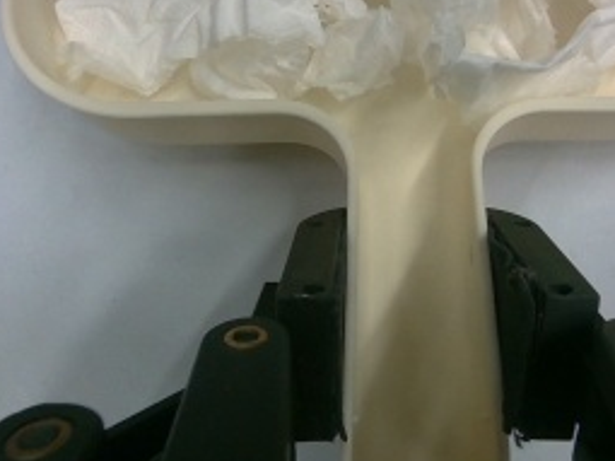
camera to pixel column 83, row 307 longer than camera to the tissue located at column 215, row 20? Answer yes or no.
yes

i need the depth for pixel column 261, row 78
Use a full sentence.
The distance from the camera to pixel column 261, row 78 is 11.3 cm.

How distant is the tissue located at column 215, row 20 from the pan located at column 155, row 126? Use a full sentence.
The vector from the pan located at column 155, row 126 to the tissue located at column 215, row 20 has a length of 2.5 cm.

